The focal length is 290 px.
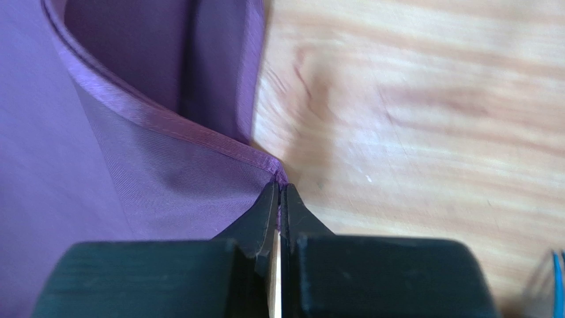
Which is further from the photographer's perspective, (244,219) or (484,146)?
(484,146)

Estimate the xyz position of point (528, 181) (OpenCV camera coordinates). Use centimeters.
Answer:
(12.1, 1.1, 13.7)

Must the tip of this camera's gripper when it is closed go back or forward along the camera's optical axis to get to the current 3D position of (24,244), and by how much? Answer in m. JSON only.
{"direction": "forward", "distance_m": 0.035}

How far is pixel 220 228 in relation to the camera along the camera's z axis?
162mm

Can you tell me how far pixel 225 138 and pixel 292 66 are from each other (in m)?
0.047

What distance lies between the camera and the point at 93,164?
0.158 metres

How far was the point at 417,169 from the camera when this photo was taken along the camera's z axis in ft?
0.461

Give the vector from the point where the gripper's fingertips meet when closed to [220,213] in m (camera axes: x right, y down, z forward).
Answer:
(-0.031, 0.013, 0.007)

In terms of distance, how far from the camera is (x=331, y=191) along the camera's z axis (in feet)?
0.492

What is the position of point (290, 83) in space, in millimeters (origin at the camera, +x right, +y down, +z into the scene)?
(5, -35, 133)

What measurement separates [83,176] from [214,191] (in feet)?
0.264

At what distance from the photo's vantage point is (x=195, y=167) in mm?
143

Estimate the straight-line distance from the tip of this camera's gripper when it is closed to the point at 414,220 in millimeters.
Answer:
75

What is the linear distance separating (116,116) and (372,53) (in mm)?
122

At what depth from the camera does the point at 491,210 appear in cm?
14.4

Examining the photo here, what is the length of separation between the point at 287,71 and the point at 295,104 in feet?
0.052

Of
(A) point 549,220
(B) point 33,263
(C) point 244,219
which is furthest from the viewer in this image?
(B) point 33,263

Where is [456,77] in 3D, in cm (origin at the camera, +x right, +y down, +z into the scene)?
(7.8, -3.5, 12.4)

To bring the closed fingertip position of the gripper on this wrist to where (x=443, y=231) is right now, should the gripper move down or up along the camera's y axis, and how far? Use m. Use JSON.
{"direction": "down", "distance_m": 0.022}

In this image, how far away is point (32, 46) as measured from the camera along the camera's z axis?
0.138 m

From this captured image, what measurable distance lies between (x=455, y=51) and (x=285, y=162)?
3.55 inches

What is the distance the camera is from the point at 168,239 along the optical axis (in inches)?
6.54

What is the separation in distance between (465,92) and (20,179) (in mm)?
244

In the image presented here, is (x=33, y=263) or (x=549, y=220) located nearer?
(x=549, y=220)

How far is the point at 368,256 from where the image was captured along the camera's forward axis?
3.3 centimetres

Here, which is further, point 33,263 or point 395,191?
point 33,263

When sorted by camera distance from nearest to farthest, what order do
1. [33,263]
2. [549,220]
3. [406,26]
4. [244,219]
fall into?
[244,219], [406,26], [549,220], [33,263]
